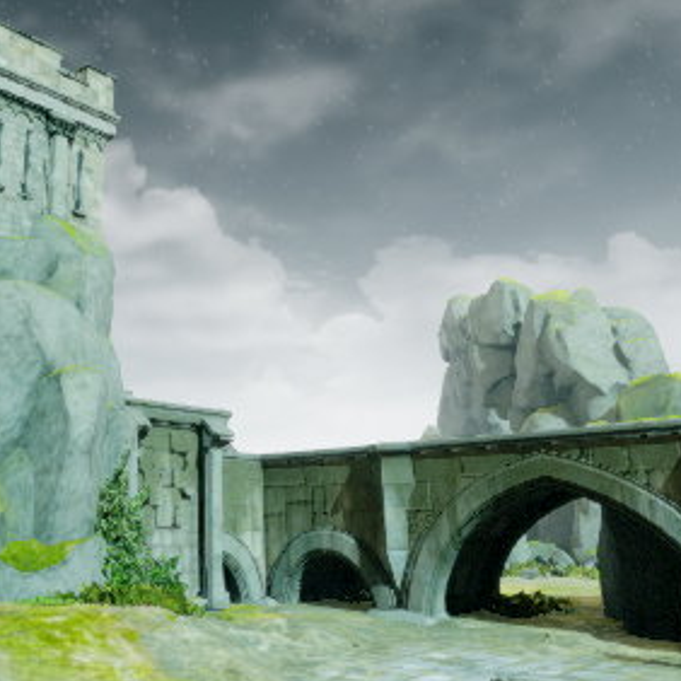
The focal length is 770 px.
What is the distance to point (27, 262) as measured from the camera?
19.6 meters

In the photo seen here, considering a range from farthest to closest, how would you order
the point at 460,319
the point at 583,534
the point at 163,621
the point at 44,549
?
the point at 460,319 → the point at 583,534 → the point at 44,549 → the point at 163,621

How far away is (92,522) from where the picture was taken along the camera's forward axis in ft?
58.3

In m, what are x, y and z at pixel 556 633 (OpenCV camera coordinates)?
(5.10, 7.28, 21.24)

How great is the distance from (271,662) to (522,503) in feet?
37.1

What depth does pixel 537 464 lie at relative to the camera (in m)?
21.8

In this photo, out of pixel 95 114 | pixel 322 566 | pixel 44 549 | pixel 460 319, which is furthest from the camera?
pixel 460 319

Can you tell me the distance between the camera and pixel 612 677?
612 inches

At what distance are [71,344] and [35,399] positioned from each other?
6.35 feet

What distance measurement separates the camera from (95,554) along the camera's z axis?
1771 cm

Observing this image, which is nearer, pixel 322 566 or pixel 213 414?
pixel 213 414

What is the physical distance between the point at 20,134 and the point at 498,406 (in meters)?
48.6

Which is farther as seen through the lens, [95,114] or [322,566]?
[322,566]

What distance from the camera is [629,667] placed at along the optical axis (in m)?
16.6

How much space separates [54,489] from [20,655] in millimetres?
6029

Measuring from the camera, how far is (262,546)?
1049 inches

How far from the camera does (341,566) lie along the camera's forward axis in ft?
92.5

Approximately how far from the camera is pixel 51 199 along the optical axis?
21.7 m

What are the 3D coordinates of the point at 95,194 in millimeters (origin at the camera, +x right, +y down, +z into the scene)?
(-7892, -4682, 23431)

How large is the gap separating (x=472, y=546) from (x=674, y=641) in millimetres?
5905

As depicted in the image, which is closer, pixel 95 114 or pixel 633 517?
pixel 633 517

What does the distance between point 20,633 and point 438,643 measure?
10234mm

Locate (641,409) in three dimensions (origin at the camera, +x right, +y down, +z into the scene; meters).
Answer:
(8.04, 1.83, 23.83)
